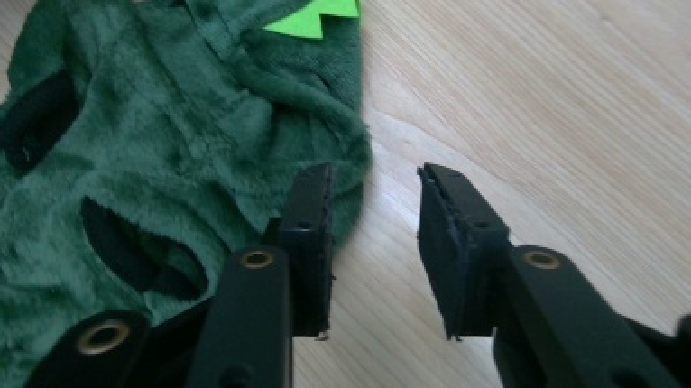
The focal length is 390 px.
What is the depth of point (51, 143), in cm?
15.3
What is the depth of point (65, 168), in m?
0.15
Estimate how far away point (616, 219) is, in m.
0.14
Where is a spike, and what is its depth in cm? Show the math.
Location: (316, 13)
Opposite edges: (307, 4), (322, 31)
Apparent size = √((322 - 307)² + (31 - 4)²) = 31 px
Physical size ≈ 1.3 cm
Distance = focal length × physical size / apparent size = 390 × 1.3 / 31 = 16.4 cm
